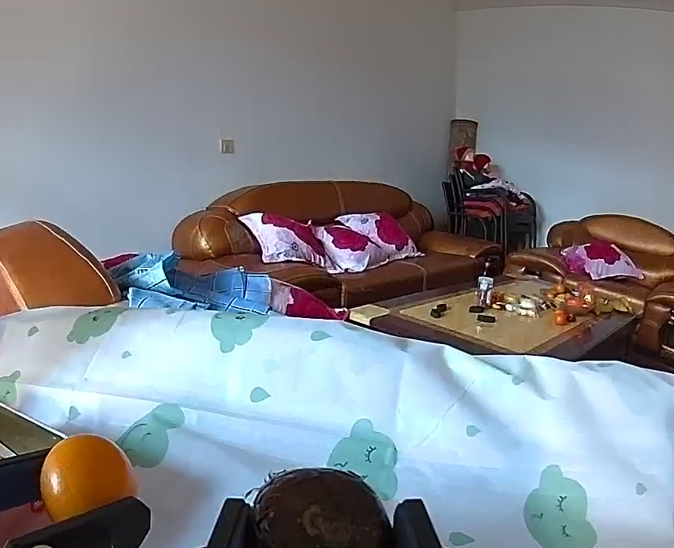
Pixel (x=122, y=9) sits 2.27 meters from the camera.
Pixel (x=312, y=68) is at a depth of 3.27 meters.
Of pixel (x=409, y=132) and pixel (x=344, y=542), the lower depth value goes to pixel (x=344, y=542).
